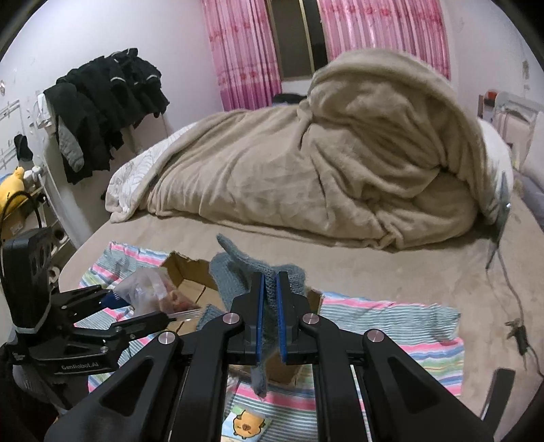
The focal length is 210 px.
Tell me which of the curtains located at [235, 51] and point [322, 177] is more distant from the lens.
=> curtains located at [235, 51]
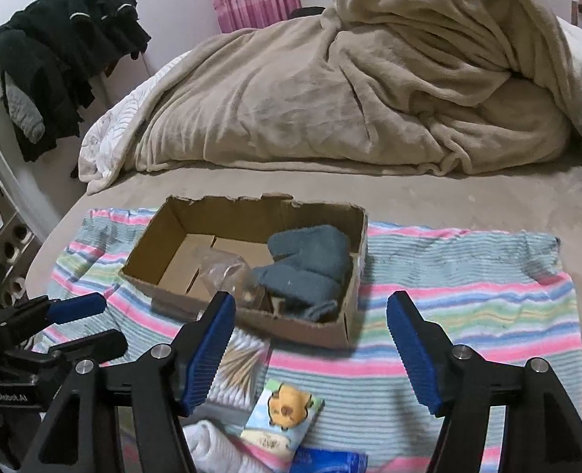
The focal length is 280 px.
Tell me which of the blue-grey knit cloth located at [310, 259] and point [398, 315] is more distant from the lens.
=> blue-grey knit cloth located at [310, 259]
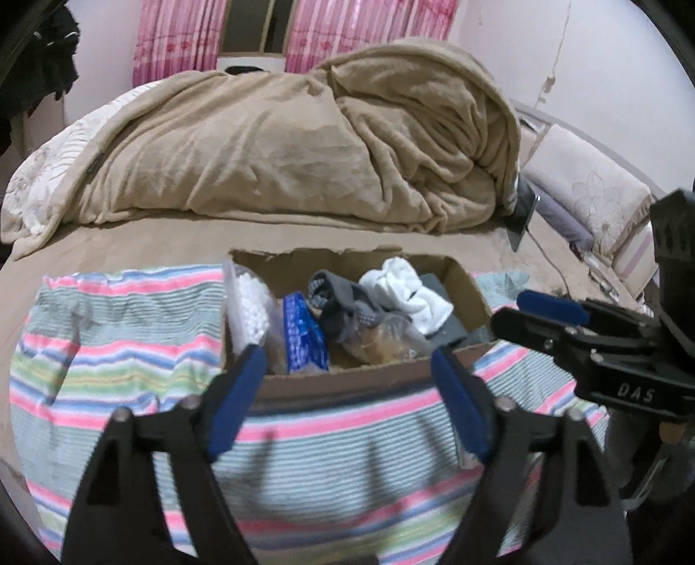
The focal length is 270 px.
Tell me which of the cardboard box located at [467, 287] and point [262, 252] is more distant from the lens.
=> cardboard box located at [467, 287]
